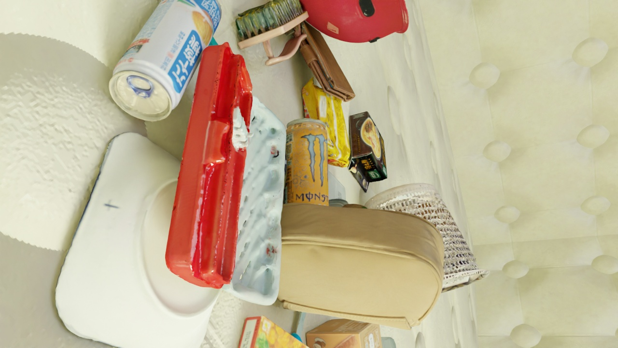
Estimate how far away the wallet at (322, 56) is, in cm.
70.3
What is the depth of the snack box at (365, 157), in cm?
91.1
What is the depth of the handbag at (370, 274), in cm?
49.7
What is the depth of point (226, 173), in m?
0.371
